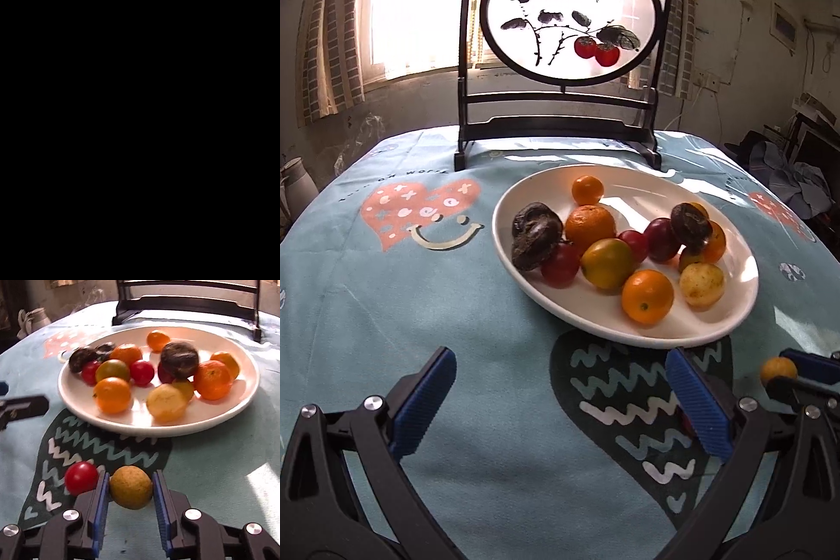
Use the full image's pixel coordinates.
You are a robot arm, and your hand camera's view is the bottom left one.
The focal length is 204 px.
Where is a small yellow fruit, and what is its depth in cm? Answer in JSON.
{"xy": [130, 487], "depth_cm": 11.0}
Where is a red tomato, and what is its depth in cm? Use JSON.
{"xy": [81, 478], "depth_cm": 15.3}
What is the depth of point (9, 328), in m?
1.312
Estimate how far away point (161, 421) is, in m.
0.192
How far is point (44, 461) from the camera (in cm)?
19.6
